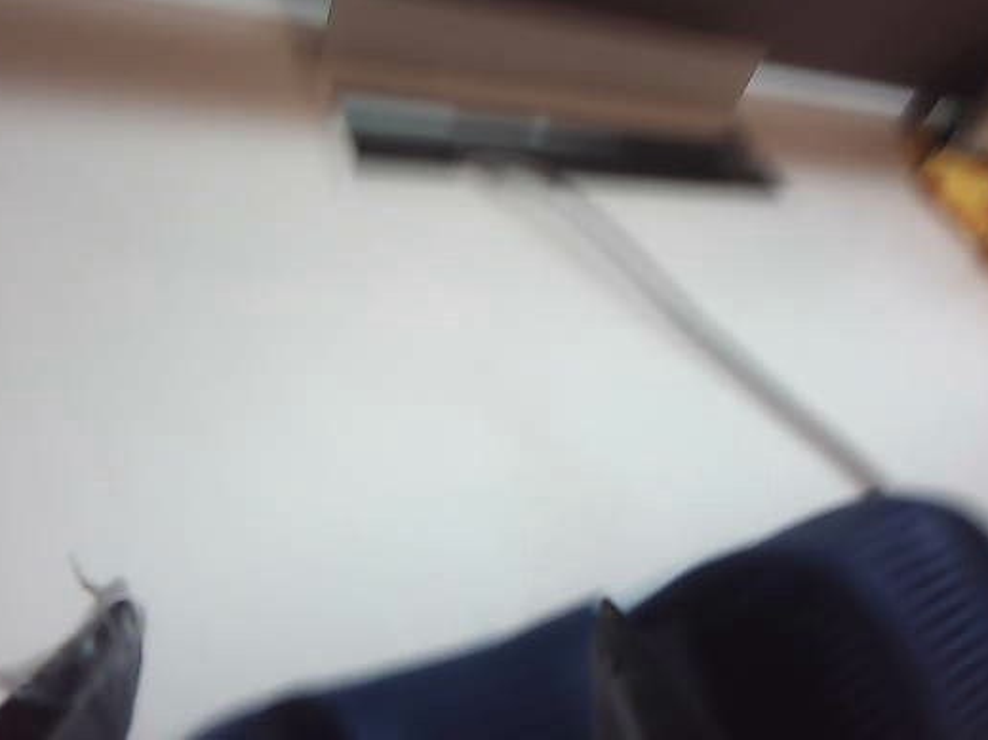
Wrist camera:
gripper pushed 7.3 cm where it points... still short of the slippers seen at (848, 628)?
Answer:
Yes
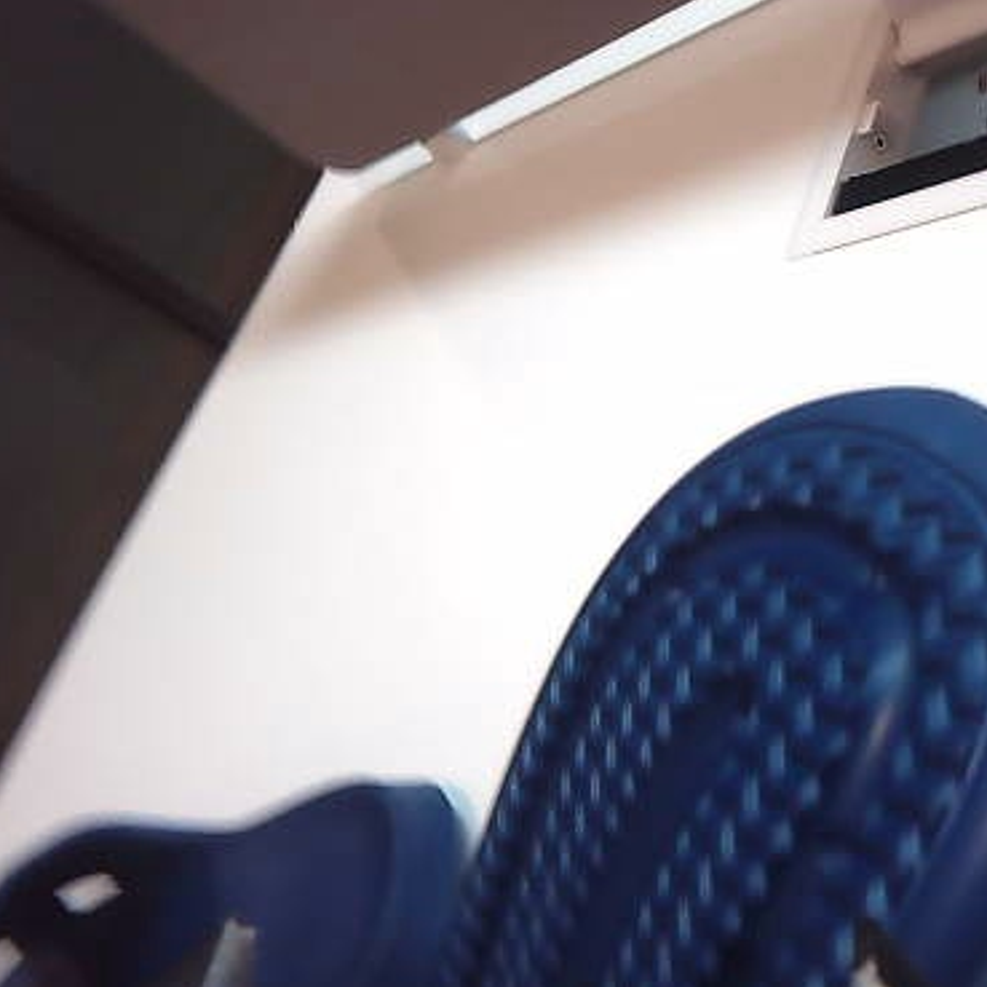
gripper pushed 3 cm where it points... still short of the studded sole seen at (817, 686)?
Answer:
Yes
